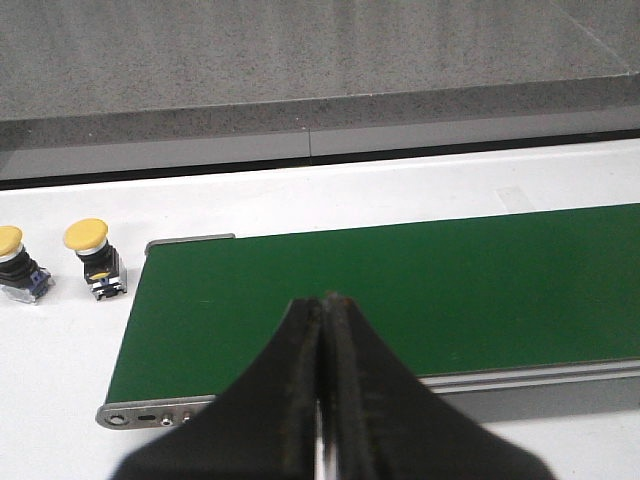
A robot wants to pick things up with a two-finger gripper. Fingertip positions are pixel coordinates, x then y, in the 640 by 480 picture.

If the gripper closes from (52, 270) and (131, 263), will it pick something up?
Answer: Yes

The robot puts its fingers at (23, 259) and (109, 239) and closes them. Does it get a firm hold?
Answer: No

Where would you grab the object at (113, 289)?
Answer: [[63, 270], [128, 242]]

